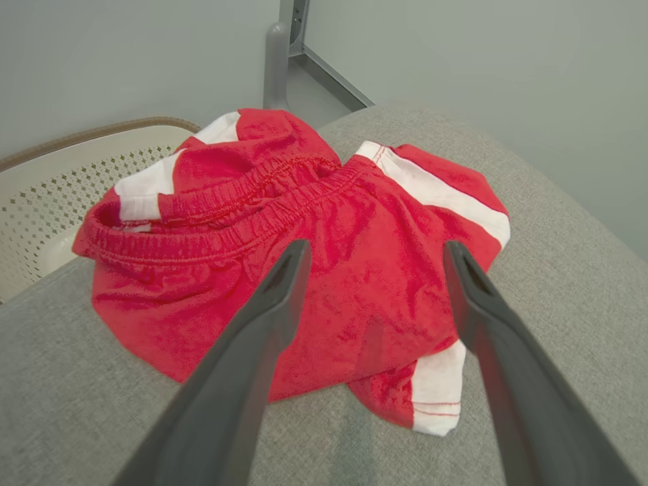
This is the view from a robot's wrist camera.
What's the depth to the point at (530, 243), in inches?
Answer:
About 9.4 inches.
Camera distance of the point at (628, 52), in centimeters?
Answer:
About 37.7 centimeters.
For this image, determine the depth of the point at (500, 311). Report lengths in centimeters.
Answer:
About 7.2 centimeters.
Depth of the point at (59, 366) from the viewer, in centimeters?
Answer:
About 16.4 centimeters.
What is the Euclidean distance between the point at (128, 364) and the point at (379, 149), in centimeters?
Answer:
About 18.7 centimeters.
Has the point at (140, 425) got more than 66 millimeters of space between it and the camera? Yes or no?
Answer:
Yes.
